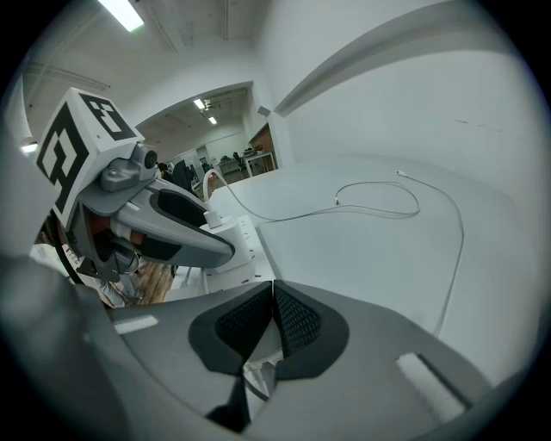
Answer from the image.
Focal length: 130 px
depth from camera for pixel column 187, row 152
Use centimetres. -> Looks like 443.5 centimetres.
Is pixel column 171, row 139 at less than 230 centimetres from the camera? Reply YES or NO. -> NO
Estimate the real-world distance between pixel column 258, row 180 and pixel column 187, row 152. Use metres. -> Around 5.855 metres, point to point.
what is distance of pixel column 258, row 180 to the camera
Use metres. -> 0.627 metres from the camera.
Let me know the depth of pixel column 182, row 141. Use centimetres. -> 429.0 centimetres.
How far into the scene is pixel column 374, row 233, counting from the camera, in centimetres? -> 16.6 centimetres or so.
